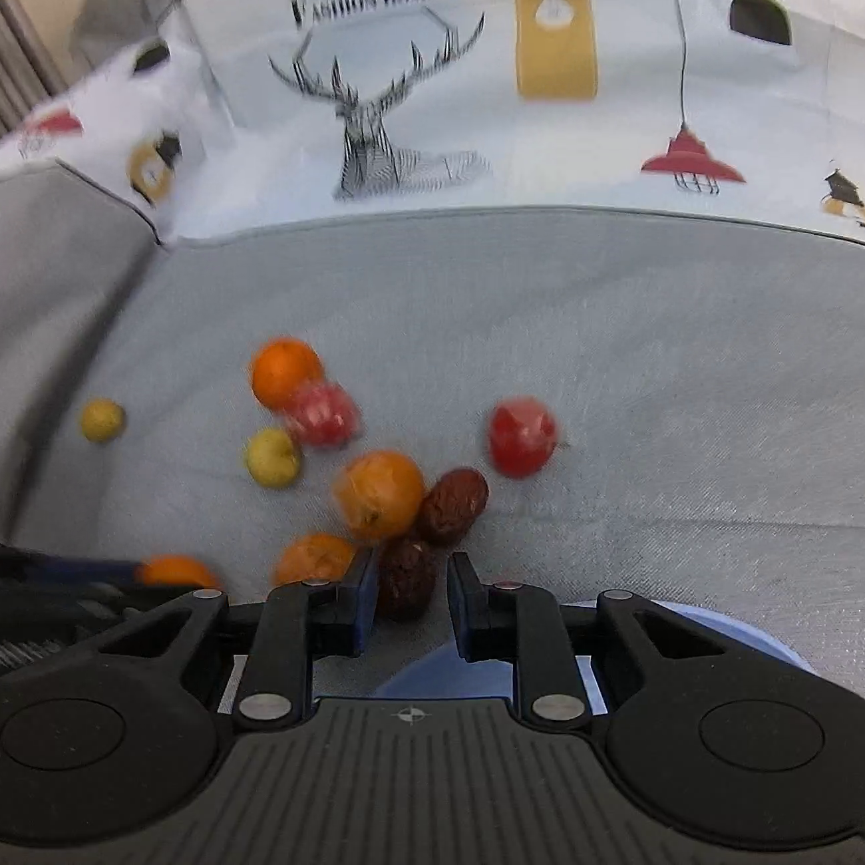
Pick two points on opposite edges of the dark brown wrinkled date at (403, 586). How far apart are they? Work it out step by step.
Real span: about 3.4 cm
Edge pixels: (394, 622), (417, 537)
Span in pixels = sqrt((417 - 394)^2 + (622 - 537)^2) = 88 px
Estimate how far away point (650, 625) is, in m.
0.080
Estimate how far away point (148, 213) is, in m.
0.348
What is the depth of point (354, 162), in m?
0.363
